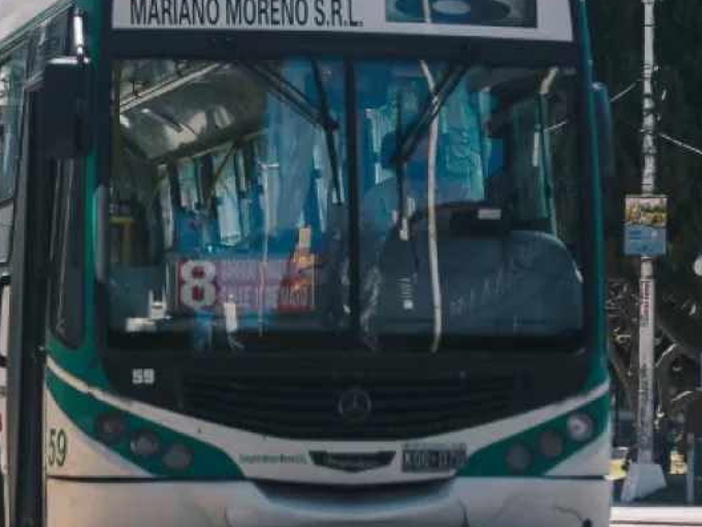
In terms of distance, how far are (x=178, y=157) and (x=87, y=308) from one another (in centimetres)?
85

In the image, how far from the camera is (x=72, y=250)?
38.0 feet

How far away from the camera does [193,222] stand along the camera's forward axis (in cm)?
1147

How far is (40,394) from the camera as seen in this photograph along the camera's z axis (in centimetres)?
1196

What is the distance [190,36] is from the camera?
1174 cm

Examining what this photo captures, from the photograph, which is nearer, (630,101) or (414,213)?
(414,213)

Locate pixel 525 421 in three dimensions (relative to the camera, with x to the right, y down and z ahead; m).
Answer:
(0.84, 0.76, 11.67)

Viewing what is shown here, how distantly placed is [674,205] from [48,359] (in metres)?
27.3

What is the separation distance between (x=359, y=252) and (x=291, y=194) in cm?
42

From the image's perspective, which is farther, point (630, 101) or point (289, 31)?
point (630, 101)

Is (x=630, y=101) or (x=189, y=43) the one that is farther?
(x=630, y=101)

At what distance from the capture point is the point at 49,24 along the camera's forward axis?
1247cm

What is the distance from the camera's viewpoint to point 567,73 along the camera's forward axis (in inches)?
477

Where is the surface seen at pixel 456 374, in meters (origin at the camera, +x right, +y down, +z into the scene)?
(0.50, 0.53, 11.54)

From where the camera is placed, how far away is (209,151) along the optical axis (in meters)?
11.6

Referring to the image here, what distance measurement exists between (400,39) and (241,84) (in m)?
0.82

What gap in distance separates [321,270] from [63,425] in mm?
1436

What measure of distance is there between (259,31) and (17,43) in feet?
6.66

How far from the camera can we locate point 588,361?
11790 mm

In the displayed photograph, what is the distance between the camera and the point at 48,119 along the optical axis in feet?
37.1

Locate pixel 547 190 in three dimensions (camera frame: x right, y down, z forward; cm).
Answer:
(96, -36, 1187)
